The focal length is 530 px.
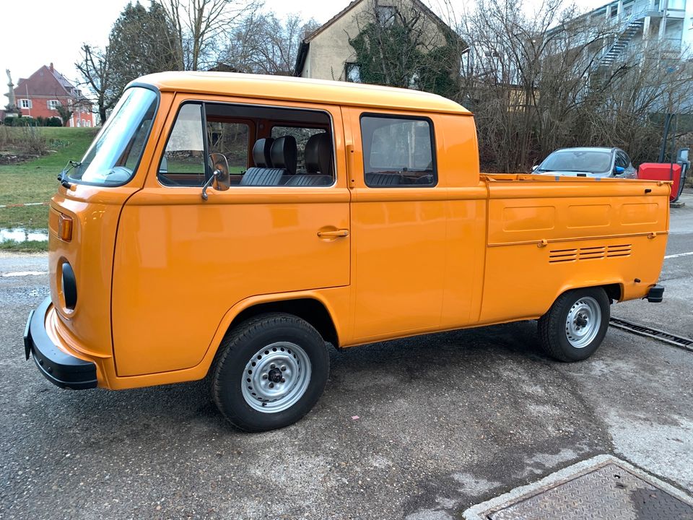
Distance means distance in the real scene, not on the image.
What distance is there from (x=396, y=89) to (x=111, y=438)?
3023 mm

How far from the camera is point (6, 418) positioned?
11.5ft

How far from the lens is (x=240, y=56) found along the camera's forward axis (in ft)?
72.9

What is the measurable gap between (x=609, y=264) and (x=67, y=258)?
170 inches

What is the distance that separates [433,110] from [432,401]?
2.16m

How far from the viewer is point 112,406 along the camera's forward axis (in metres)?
3.69

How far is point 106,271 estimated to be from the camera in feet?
9.18

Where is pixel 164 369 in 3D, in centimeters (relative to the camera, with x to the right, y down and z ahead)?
(-105, 63, 305)

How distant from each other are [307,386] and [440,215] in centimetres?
152

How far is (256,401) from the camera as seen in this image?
3416 millimetres

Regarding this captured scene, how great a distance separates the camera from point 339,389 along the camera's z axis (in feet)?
13.5

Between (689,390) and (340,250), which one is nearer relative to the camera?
(340,250)

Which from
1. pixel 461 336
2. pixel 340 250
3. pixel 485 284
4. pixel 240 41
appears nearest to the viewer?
pixel 340 250

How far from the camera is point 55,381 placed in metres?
2.88

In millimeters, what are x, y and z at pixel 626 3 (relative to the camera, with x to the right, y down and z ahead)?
(23774, -21811, 44781)

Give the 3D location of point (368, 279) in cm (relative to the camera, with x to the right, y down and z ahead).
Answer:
(15, 14, 359)

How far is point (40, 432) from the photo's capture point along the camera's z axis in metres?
3.33

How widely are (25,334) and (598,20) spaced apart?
71.6 ft

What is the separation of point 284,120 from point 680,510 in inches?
139

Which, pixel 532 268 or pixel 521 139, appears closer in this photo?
pixel 532 268

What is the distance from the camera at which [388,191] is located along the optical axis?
3574mm

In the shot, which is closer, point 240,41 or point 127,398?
point 127,398

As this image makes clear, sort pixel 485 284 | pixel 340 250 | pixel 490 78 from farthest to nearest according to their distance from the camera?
pixel 490 78 → pixel 485 284 → pixel 340 250
